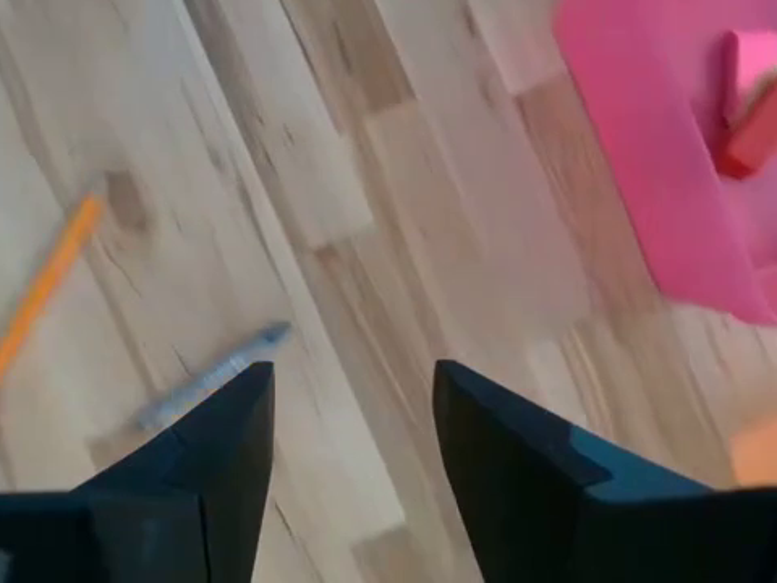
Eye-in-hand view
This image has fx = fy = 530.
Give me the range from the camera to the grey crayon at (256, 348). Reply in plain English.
The grey crayon appears at a camera distance of 26.0 cm.

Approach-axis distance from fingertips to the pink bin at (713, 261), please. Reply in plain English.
The forward offset of the pink bin from the gripper's fingertips along the gripper's axis is 16.0 cm.

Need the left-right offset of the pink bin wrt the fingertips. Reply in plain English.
To line the gripper up with the pink bin, it needs to move 19.4 cm right.

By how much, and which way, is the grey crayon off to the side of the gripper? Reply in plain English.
The lateral move that lines the hand up with the grey crayon is 3.8 cm left.

